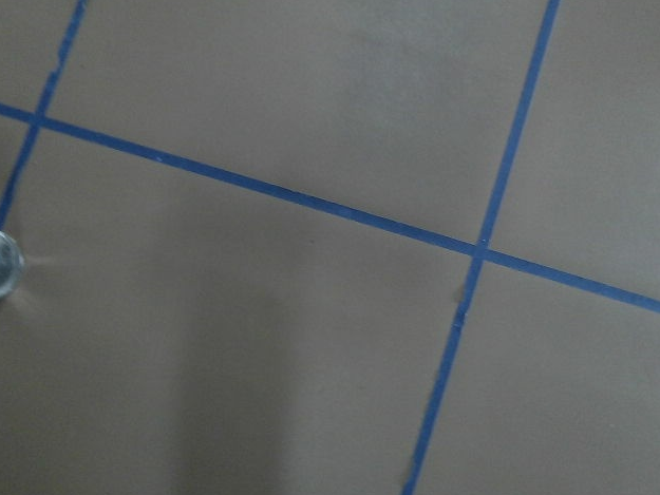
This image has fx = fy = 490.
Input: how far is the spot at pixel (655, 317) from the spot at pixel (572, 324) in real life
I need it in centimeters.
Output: Just about 7.4 cm.
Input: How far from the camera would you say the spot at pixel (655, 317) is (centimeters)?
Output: Somewhere near 42.1 cm.
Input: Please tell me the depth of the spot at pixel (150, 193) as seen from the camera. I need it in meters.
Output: Close to 0.410 m.
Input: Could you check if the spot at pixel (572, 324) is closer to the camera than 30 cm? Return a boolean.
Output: false
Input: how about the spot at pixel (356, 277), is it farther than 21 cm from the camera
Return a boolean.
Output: true
